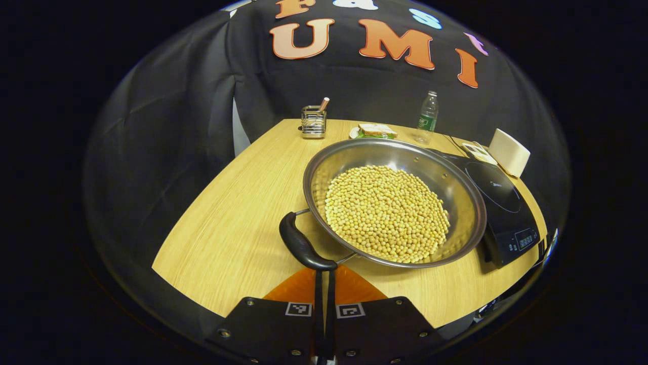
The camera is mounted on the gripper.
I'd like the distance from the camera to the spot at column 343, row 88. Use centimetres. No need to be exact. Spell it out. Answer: Sixty centimetres.
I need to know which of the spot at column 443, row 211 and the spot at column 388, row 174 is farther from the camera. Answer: The spot at column 388, row 174.
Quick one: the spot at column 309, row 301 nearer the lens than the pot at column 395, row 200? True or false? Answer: True.
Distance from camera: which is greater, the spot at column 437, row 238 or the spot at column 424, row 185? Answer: The spot at column 424, row 185.
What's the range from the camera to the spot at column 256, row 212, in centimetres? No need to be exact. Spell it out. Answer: Twenty-five centimetres.
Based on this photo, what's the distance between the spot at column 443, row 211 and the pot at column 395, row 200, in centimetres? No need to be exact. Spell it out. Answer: Ten centimetres.
